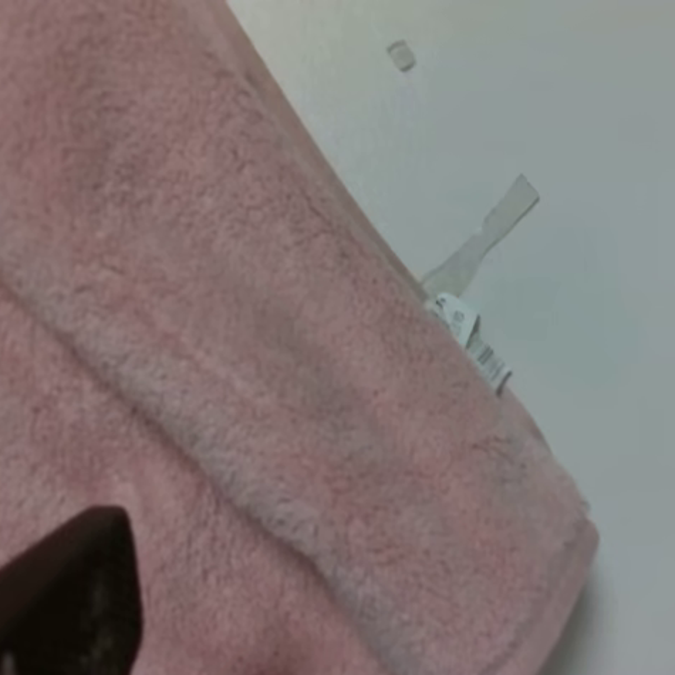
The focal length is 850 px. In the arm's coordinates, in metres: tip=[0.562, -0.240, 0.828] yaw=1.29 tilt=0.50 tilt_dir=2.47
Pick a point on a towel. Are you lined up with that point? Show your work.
Towel: pixel (216, 361)
Going straight down, the gripper lands at: (412, 525)
Gap right in the picture ≈ -0.037 m
Gap up in the picture ≈ 0.031 m
Picture right, in the arm's axes = (cos(yaw), sin(yaw)) = (cos(1.29), sin(1.29)) = (0.277, 0.961)
Picture up, in the arm's axes = (-sin(yaw), cos(yaw)) = (-0.961, 0.277)
Move = gap right * picture right + gap up * picture up = -0.037 * (0.277, 0.961) + 0.031 * (-0.961, 0.277) = (-0.040, -0.027) m
Goal = tip + move = (0.562, -0.240) + (-0.040, -0.027) = (0.522, -0.267) m
Length of the move = sqrt((-0.040)^2 + (-0.027)^2) = 0.048 m
Lined up (within 0.02 m)? 0.048 >= 0.02, so no
